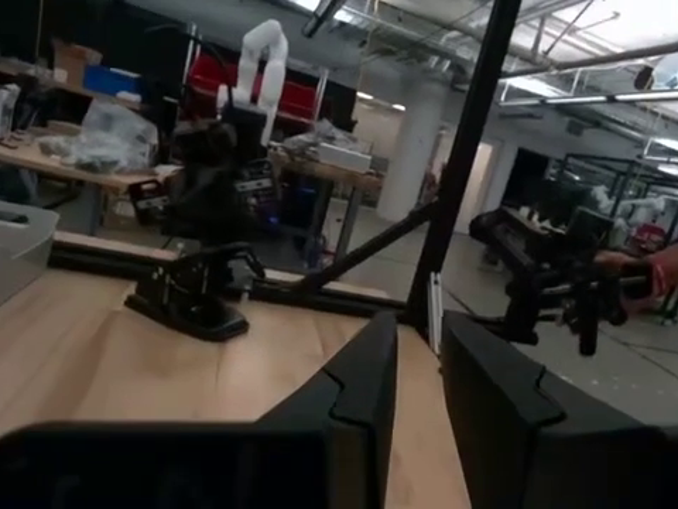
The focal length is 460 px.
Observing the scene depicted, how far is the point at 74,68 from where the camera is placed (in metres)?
3.892

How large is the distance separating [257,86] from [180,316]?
198.6cm

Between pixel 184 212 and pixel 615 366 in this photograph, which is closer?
pixel 184 212

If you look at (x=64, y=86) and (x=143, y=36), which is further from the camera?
(x=143, y=36)

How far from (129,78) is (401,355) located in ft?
13.288

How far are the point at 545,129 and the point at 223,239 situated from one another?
17.122 ft

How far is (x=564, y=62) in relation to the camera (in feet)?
15.326

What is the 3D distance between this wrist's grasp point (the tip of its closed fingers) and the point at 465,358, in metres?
0.026

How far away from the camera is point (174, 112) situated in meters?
3.820

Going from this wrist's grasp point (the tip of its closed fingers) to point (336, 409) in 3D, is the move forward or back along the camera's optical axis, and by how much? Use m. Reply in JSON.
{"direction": "back", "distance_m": 0.045}

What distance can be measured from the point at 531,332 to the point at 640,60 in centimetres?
469.7

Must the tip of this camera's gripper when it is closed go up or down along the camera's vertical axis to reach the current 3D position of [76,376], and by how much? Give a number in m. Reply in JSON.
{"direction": "down", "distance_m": 0.099}

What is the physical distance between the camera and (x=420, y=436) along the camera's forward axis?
49.8 centimetres

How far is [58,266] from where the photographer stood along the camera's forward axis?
2.333 feet

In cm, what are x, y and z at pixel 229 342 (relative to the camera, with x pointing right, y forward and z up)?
(-14.0, 60.7, -11.5)

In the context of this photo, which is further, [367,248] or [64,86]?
[64,86]

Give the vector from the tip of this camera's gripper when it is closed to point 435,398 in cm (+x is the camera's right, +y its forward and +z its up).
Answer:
(10.7, 48.7, -17.0)

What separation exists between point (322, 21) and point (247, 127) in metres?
4.720

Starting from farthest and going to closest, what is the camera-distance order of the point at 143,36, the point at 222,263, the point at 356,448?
1. the point at 143,36
2. the point at 222,263
3. the point at 356,448

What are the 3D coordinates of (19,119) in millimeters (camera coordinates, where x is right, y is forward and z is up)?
(-1466, 2249, 621)

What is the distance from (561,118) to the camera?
4.981 metres

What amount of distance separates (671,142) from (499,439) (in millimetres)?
6207

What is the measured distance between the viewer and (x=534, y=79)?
16.590ft

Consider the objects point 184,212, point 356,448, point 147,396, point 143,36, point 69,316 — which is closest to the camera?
point 356,448

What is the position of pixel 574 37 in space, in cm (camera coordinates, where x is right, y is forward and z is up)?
(243.2, 450.8, 224.9)

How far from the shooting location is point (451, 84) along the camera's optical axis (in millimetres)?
5136

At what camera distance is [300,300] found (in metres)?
0.795
